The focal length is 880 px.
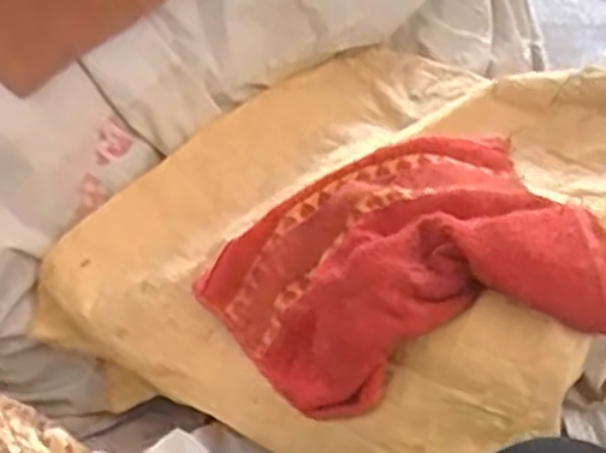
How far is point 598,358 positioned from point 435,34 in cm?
63.3

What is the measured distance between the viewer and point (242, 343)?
70.2cm

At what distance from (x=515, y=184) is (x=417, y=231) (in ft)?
0.426

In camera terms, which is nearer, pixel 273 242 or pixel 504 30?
pixel 273 242

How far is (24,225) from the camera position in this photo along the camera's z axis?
2.946ft

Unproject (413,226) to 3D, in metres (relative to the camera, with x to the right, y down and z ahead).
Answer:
(0.078, 0.000, 0.620)

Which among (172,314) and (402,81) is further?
(402,81)

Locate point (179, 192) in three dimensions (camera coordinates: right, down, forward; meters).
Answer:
(-0.122, -0.033, 0.914)

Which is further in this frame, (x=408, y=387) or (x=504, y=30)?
(x=504, y=30)

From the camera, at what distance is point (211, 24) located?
96.3cm

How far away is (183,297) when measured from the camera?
29.61 inches

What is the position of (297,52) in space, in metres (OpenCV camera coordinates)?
(-0.005, -0.194, 1.002)

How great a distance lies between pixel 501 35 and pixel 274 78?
386 mm

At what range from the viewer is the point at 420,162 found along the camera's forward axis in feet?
2.268

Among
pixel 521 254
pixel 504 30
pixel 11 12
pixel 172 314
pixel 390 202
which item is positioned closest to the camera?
pixel 521 254

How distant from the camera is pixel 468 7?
1.146 meters

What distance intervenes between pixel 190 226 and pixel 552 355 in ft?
1.382

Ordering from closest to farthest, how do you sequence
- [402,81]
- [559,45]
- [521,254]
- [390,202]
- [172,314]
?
1. [521,254]
2. [390,202]
3. [172,314]
4. [402,81]
5. [559,45]

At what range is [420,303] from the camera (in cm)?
57.3

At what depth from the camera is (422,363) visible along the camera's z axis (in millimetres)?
589

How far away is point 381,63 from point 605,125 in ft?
1.129

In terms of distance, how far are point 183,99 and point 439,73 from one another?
28.4cm

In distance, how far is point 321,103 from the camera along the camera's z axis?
98.4cm
